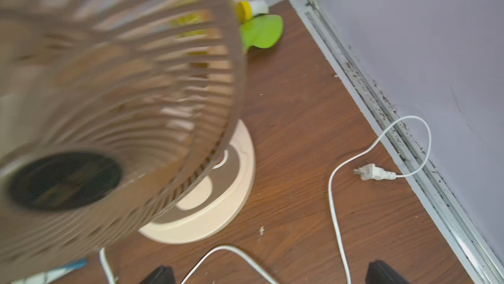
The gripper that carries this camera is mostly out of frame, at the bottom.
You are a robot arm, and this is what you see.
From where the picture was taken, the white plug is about 28.8 centimeters away.
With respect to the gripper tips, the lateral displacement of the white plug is 15.8 centimeters right.
